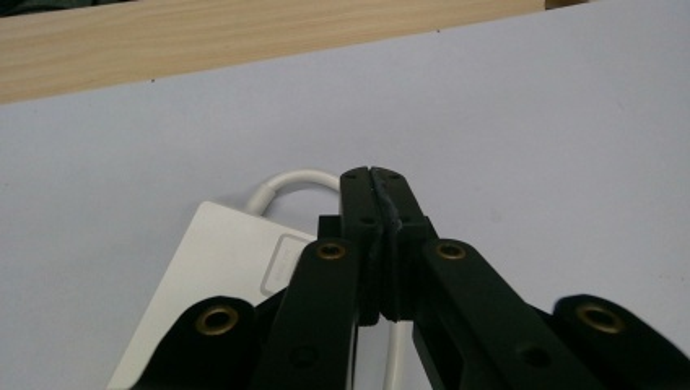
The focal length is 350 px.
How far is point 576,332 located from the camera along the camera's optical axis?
0.190ft

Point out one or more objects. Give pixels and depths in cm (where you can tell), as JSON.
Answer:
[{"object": "glossy white cable", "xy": [296, 179]}, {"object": "flat white power adapter", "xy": [220, 268], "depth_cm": 15.6}]

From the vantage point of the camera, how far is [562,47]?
26.0 centimetres

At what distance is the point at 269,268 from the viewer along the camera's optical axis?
6.18 inches

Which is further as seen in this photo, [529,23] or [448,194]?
[529,23]

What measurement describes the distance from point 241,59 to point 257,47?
1.6 cm

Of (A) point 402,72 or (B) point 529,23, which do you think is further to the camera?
(B) point 529,23

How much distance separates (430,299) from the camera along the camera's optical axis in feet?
0.239

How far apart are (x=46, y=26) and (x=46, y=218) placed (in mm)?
166

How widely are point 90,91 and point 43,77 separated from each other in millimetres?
58

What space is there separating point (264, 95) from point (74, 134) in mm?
112

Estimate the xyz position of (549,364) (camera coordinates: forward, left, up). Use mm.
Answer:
(49, -29, -24)

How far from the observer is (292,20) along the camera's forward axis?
277 millimetres

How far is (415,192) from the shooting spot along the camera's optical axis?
0.205m

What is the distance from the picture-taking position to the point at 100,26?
26.0cm

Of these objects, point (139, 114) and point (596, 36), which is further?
point (596, 36)

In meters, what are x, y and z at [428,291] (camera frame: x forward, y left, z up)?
(0.074, -0.018, -0.020)

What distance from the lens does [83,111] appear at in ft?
0.685
